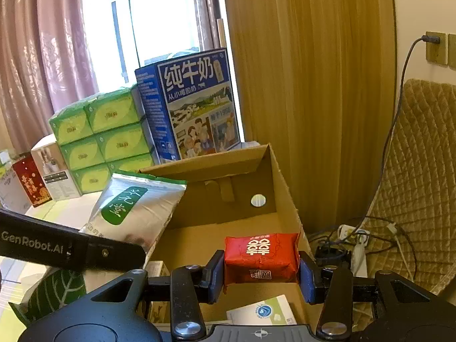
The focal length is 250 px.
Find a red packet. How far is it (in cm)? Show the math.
Location: (262, 258)
Endpoints: (260, 235), (263, 282)
Size in pixels = sqrt((263 - 260)**2 + (282 - 235)**2) = 47 px
Physical size ~ 2.6 cm
Depth = focal length * physical size / size in pixels = 250 * 2.6 / 47 = 13.8 cm
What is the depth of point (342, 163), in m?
0.80
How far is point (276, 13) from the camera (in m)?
0.51
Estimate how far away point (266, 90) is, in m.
0.63
